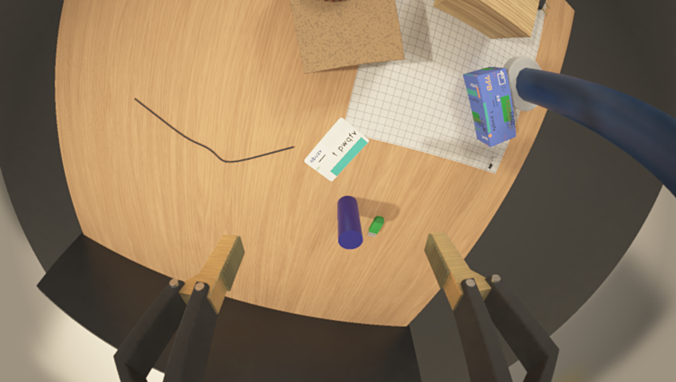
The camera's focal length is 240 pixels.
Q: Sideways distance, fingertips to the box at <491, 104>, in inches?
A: Right: 8.5 inches
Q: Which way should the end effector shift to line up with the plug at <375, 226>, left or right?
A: Right
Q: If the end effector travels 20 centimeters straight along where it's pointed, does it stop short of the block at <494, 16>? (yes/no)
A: No
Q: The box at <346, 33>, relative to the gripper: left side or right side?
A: Right
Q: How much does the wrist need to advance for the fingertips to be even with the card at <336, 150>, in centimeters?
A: ~23.3 centimeters
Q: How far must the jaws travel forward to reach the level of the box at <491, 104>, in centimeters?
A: ~18.8 centimeters
